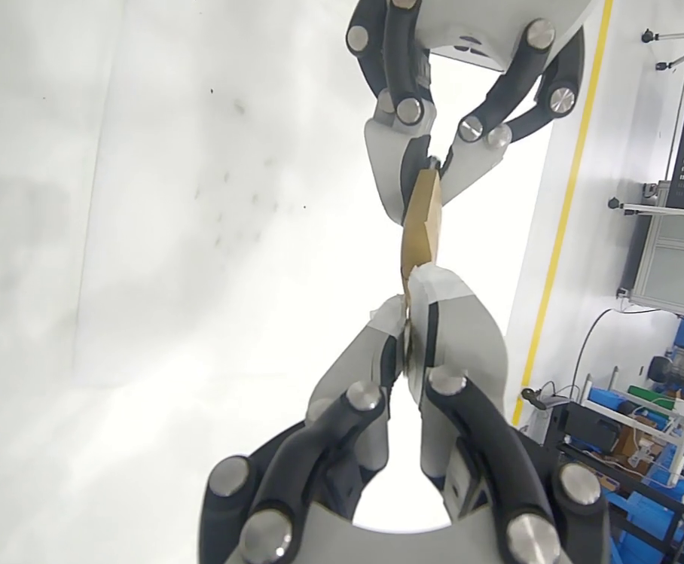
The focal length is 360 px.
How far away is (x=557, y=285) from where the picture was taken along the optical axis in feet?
6.672

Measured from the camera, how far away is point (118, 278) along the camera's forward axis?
0.247 meters

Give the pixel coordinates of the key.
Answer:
(406, 352)

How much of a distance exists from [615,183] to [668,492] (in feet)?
7.018

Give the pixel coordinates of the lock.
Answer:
[424, 216]

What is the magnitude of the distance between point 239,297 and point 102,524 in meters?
0.203

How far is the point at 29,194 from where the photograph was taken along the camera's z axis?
216mm

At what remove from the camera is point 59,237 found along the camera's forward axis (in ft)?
0.747

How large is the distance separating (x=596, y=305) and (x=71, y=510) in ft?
10.168

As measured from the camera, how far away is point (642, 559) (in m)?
1.975

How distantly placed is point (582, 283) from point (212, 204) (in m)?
2.634

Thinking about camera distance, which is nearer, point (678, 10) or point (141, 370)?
point (141, 370)

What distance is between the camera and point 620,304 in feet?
9.243

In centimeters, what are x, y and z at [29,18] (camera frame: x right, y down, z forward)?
(-17.0, -14.3, 19.7)

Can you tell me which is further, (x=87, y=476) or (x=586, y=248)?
(x=586, y=248)

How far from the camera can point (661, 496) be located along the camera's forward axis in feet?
5.353

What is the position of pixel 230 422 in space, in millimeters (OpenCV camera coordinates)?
(-93, 119, 310)

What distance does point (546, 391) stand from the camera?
2.277 meters

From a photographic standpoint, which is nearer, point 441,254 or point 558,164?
point 441,254
